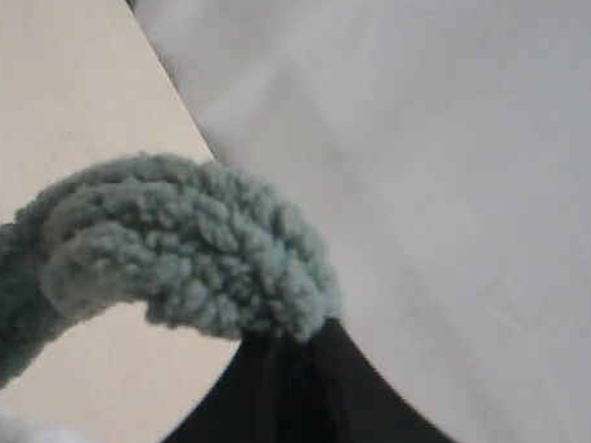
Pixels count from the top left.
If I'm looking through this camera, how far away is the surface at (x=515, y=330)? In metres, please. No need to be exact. ~0.52 metres
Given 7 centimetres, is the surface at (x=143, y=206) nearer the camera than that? no
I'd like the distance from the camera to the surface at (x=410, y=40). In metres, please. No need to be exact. ~0.51 metres
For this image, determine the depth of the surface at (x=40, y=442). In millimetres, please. ~208 millimetres
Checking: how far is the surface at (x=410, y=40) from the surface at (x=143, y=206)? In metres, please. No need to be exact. ~0.43 metres
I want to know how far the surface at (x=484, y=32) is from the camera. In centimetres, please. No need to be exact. ~48 centimetres
